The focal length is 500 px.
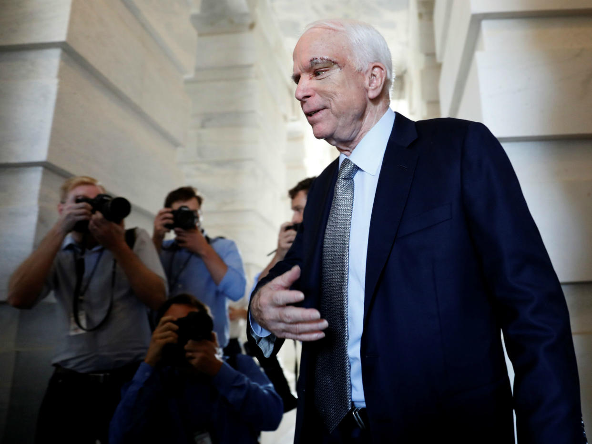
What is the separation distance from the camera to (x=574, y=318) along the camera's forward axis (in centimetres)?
155

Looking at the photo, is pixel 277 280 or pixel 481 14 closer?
pixel 277 280

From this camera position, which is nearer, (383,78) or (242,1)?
(383,78)

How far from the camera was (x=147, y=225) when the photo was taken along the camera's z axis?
271 centimetres

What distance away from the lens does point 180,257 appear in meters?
2.51

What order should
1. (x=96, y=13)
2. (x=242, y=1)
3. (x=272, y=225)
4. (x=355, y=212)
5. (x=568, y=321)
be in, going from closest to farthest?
(x=568, y=321), (x=355, y=212), (x=96, y=13), (x=242, y=1), (x=272, y=225)

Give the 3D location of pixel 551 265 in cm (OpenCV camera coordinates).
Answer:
(48, 8, 94)

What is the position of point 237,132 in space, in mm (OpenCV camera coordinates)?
(-552, -838, 4668)

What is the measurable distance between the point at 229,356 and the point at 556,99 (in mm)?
1874

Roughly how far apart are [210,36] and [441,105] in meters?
2.95

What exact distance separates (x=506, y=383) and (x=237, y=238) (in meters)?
3.66

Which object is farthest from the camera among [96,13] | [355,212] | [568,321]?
[96,13]

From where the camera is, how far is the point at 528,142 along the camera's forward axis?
5.57 ft

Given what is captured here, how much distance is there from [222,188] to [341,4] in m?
2.49

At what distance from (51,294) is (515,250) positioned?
1818 millimetres

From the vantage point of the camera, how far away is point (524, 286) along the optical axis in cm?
89

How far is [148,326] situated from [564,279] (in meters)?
1.57

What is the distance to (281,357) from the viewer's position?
5434mm

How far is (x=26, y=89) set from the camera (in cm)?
190

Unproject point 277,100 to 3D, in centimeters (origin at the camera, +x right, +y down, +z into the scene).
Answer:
(-22, -142, 581)

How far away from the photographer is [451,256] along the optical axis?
0.96m

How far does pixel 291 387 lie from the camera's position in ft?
15.8

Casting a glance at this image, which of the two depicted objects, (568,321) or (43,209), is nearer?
(568,321)
